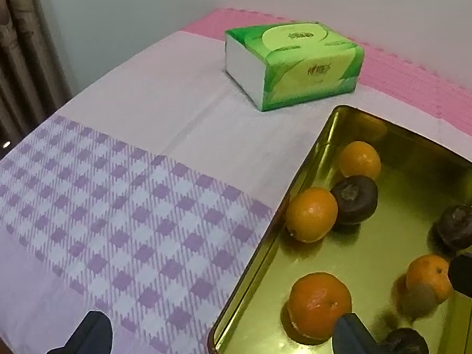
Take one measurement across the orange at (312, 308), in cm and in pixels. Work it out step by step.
Actual size: about 3.9 cm
Opposite edges: (295, 329), (338, 279)
Size in pixels = sqrt((338 - 295)^2 + (329 - 279)^2) = 66 px
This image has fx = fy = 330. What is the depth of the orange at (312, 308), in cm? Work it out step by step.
Distance from the camera = focal length * actual size / size in pixels = 330 * 3.9 / 66 = 19.5 cm
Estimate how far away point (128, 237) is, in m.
0.246
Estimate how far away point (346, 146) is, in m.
0.259
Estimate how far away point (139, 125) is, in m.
0.320
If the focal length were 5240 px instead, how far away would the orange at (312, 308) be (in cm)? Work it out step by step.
Distance from the camera = focal length * actual size / size in pixels = 5240 * 3.9 / 66 = 309.6 cm
